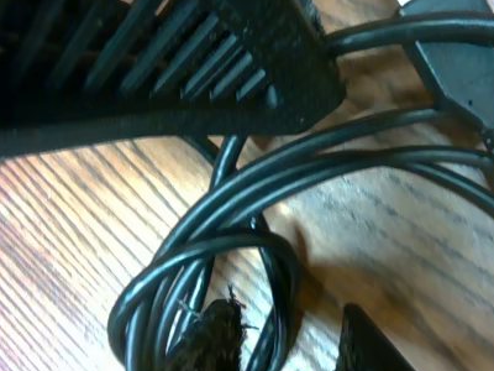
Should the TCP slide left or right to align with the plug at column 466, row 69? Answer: right
